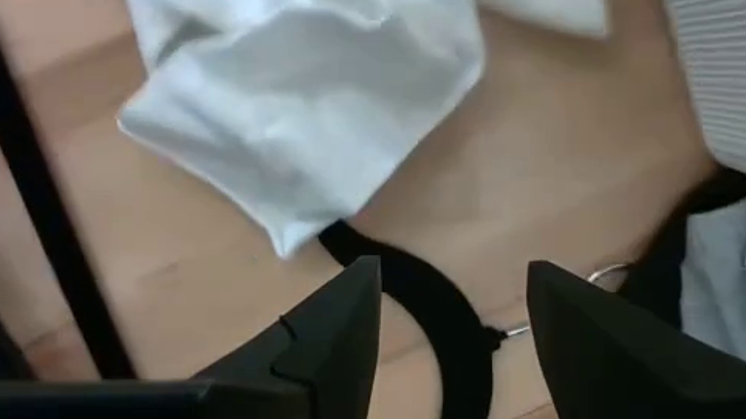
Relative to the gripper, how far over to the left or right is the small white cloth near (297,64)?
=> 5.0cm left
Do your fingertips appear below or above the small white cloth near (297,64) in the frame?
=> Below
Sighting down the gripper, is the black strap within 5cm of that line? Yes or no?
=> No
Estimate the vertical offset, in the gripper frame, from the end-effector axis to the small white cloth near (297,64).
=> 3.7cm up
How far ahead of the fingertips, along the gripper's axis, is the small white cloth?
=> 8.7cm
